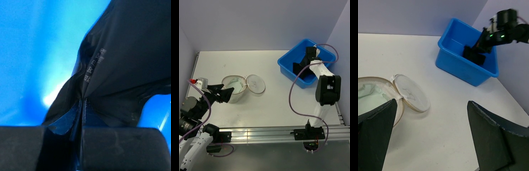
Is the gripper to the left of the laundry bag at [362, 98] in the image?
no
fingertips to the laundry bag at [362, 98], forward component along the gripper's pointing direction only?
0.127 metres
